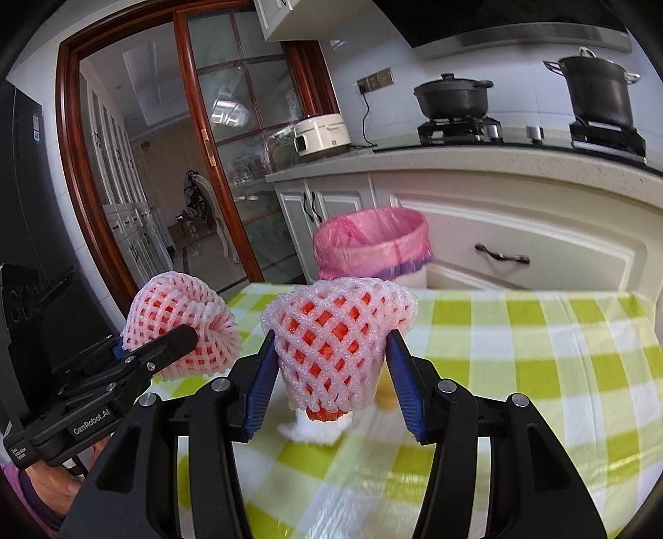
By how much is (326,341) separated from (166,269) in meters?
3.174

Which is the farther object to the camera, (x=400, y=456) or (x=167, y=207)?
(x=167, y=207)

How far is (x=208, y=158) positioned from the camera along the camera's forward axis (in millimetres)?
1152

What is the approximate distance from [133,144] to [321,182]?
196.41 inches

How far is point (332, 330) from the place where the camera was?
98mm

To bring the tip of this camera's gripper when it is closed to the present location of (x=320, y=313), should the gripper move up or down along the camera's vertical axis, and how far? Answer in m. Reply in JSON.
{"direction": "up", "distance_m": 0.021}

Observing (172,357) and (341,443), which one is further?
(341,443)

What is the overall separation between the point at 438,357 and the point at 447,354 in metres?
0.012

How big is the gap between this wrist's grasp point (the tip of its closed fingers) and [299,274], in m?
1.616

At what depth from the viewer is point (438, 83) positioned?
505mm

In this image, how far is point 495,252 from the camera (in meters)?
0.448

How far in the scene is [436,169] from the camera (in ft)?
1.540

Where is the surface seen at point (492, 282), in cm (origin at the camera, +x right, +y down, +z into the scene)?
(35.0, 1.7, 48.8)

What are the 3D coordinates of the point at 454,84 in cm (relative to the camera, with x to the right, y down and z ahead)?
(32.2, -50.3, 48.2)

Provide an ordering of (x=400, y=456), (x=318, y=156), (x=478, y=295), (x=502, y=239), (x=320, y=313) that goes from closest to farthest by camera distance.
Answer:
(x=320, y=313)
(x=400, y=456)
(x=478, y=295)
(x=502, y=239)
(x=318, y=156)

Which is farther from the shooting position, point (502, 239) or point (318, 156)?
point (318, 156)

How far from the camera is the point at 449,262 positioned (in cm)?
57.2

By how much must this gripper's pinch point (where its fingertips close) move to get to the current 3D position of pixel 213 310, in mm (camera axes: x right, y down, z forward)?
(-88, -10, 40)

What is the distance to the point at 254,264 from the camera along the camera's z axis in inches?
57.88

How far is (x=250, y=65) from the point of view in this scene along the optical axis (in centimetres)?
111.2

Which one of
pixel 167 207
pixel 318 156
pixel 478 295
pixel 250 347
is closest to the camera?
pixel 478 295

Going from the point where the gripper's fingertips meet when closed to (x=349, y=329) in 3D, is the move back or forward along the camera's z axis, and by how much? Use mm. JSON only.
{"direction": "back", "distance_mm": 30}

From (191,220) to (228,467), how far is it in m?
5.757

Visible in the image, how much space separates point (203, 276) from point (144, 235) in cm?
82.1

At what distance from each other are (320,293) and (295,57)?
69.77 inches

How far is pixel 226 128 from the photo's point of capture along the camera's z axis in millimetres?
1184

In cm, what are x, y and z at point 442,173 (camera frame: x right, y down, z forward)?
(22.4, -20.7, 46.2)
